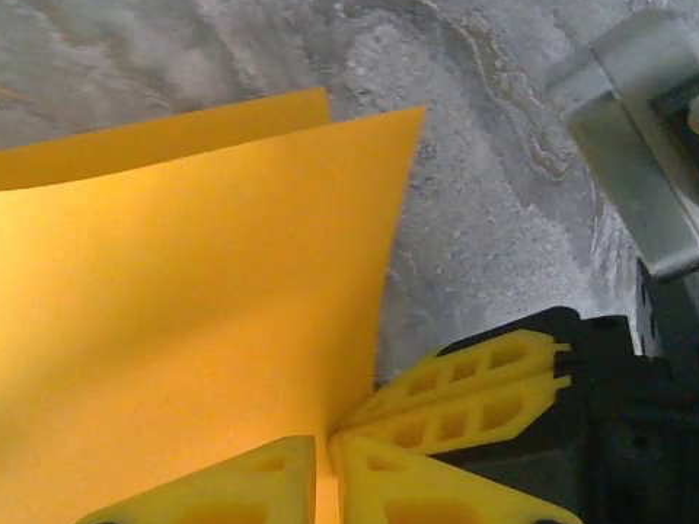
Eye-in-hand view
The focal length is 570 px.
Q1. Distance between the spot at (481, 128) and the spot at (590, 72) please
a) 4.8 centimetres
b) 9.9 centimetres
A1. b) 9.9 centimetres

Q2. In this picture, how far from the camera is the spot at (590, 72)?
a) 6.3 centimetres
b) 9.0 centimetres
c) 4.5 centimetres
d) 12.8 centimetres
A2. b) 9.0 centimetres

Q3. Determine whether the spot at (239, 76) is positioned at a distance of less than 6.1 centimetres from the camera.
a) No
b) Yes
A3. a) No

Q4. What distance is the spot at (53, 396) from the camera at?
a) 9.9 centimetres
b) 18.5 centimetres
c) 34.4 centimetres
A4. a) 9.9 centimetres

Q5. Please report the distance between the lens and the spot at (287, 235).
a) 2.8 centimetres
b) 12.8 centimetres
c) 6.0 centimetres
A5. b) 12.8 centimetres

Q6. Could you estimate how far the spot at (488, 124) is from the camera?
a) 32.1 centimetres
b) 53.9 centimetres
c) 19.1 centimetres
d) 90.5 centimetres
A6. c) 19.1 centimetres

